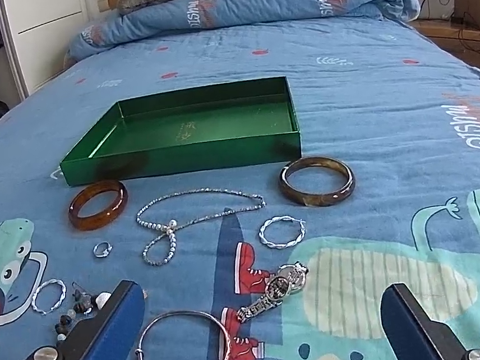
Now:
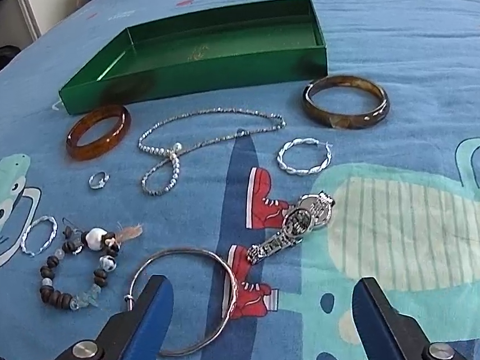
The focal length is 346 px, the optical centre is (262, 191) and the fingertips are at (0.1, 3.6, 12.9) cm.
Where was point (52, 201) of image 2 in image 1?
[59, 266]
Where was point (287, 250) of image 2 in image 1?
[270, 311]
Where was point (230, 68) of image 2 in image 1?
[215, 151]
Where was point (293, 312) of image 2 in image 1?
[277, 359]
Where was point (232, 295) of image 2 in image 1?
[226, 348]
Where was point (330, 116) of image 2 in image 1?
[303, 196]
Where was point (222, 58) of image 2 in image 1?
[208, 142]
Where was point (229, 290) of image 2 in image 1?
[223, 344]
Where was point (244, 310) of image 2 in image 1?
[237, 359]
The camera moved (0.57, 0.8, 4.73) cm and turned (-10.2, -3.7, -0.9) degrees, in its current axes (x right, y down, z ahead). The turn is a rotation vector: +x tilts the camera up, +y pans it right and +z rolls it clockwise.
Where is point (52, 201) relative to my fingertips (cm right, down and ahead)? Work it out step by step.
In image 1: (59, 266)
Lens distortion: large, but it mostly cancels out here
Without the rotation = (59, 266) rotated by (10.2, 3.7, 0.9) degrees = (91, 199)
Parallax in x = 91 - 52 = 39 px
Pixels from centre = 91 - 262 = -171 px
Depth = (focal length * move right - pixels from centre * move ahead) / parallax = (346 * 0.57 - (-171) * 4.73) / 39 = (197.22 - (-808.83)) / 39 = 1006.05 / 39 = 25.8 cm
Right of the camera ~ -18.1 cm
Down from the camera ~ 0.9 cm
From the fingertips = (right, down, depth) - fingertips = (-18.1, 0.9, 25.8) - (0.1, 3.6, 12.9) = (-18.2, -2.7, 12.9) cm
Between the fingers? no
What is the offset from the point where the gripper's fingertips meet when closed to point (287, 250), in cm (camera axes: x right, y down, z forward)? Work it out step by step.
In image 1: (270, 311)
Lens distortion: small
Without the rotation = (270, 311) rotated by (10.2, 3.7, 0.9) degrees = (290, 246)
Parallax in y = 246 - 250 = -4 px, too small to triangulate
Depth ~ 20.1 cm
Right of the camera = (x - centre x) * depth / focal length = (287 - 262) * 20.1 / 346 = 1.5 cm
Down from the camera = (y - centre y) * depth / focal length = (250 - 191) * 20.1 / 346 = 3.4 cm
From the fingertips = (right, down, depth) - fingertips = (1.5, 3.4, 20.1) - (0.1, 3.6, 12.9) = (1.4, -0.2, 7.2) cm
Between the fingers? no
